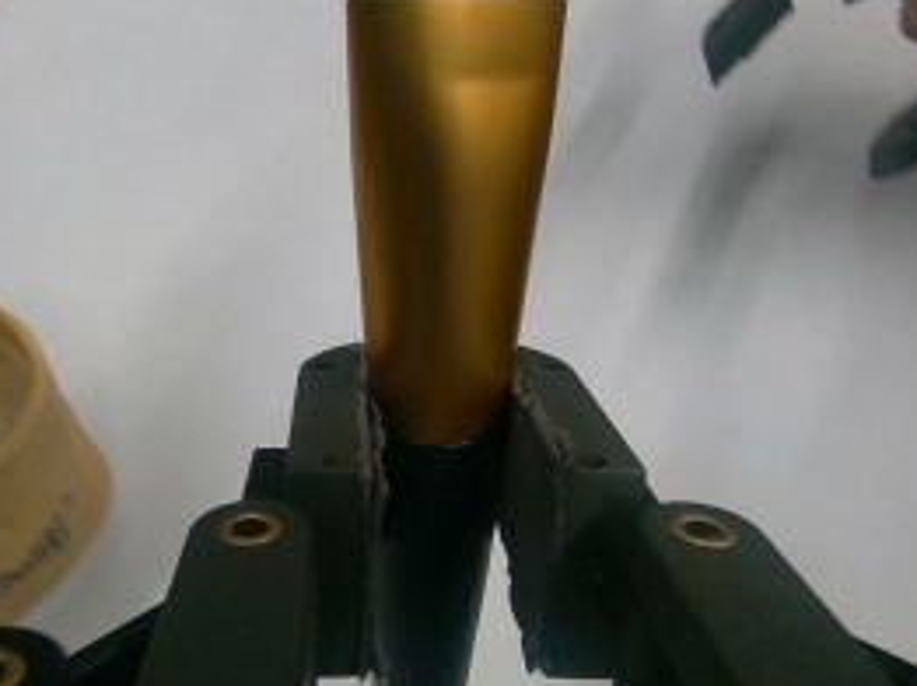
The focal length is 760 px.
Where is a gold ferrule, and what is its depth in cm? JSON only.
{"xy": [453, 57], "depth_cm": 7.3}
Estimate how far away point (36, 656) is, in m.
0.061
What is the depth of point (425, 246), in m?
0.083
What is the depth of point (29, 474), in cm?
19.1
